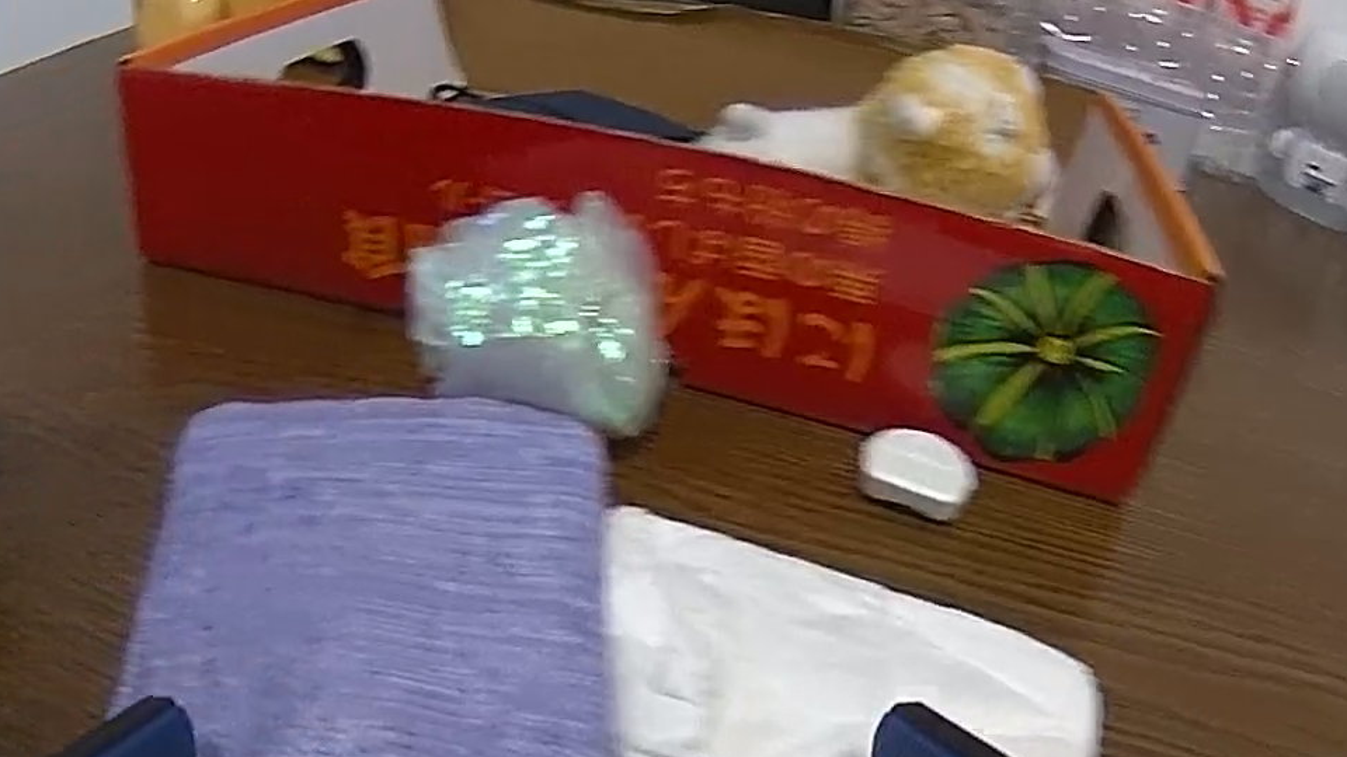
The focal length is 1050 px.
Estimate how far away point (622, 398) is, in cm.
24.0
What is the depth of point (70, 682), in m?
0.19
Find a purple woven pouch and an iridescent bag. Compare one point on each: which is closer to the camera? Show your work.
Purple woven pouch: pixel (382, 655), depth ~ 17.5 cm
Iridescent bag: pixel (535, 314), depth ~ 23.0 cm
Depths: 17.5 < 23.0
Closer: purple woven pouch
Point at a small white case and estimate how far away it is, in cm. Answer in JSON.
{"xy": [918, 470], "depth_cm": 24.5}
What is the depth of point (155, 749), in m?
0.12
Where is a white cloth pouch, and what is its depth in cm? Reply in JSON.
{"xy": [842, 686], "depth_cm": 18.6}
